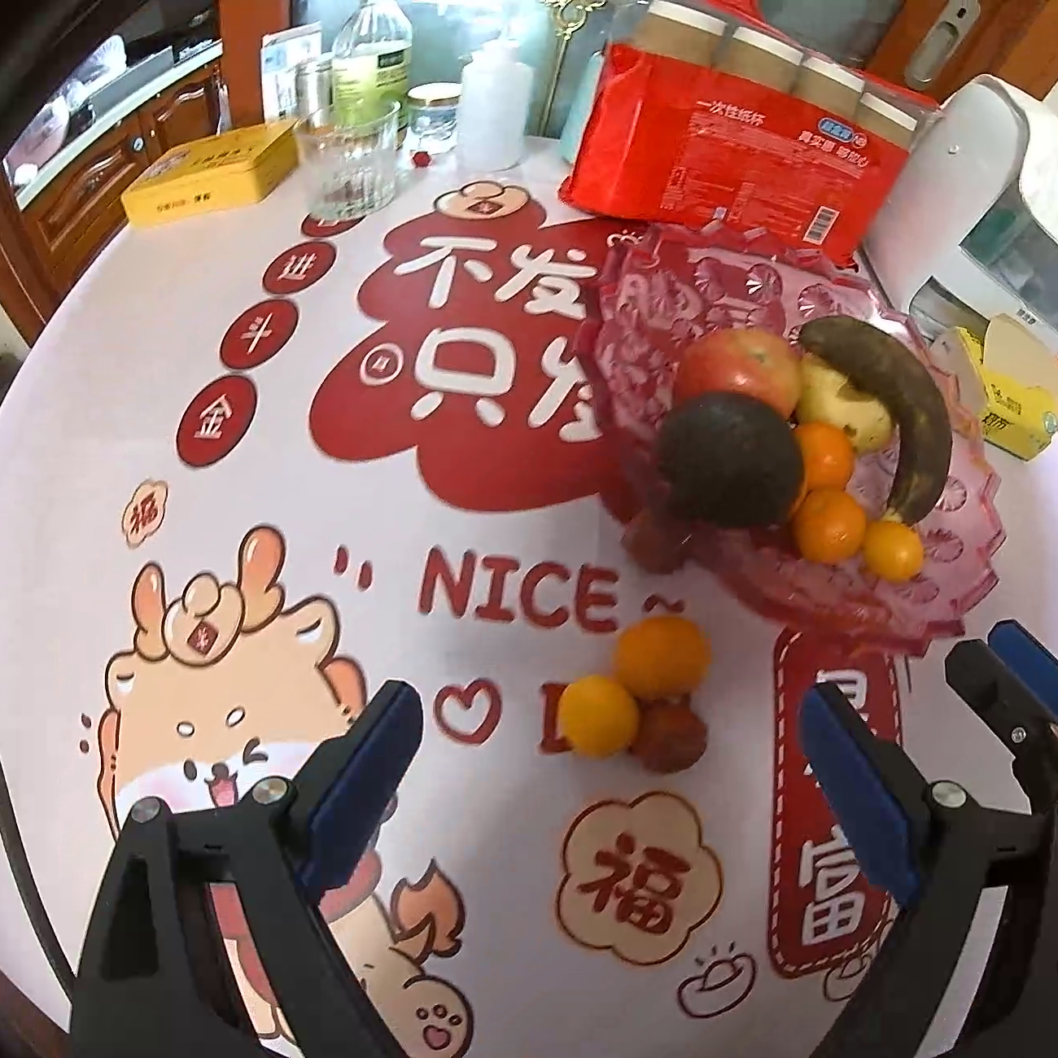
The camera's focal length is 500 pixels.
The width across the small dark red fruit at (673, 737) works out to 31 millimeters.
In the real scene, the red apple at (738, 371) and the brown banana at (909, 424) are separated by 103 millimeters, point to point.
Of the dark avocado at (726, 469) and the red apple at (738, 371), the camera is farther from the red apple.
